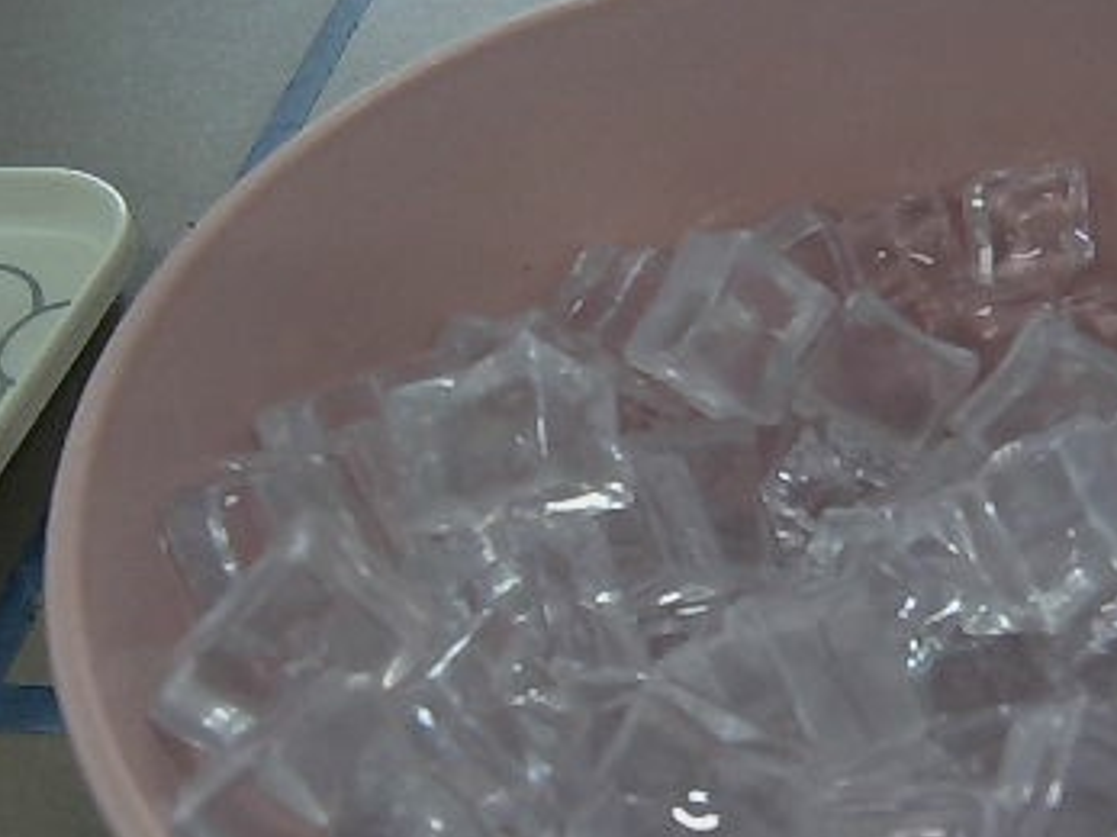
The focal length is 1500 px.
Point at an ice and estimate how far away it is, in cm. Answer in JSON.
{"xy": [729, 323], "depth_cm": 23.8}
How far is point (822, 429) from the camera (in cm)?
23.4
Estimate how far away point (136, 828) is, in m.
0.141
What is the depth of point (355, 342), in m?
0.231
